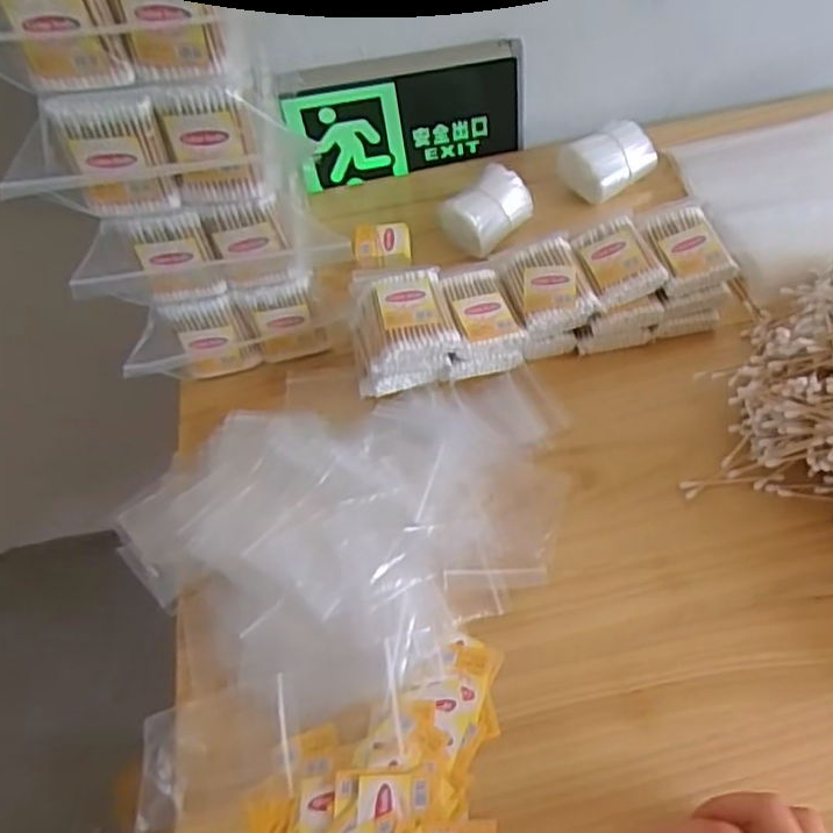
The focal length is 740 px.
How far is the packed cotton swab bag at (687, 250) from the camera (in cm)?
58.6
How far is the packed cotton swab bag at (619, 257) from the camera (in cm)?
57.6
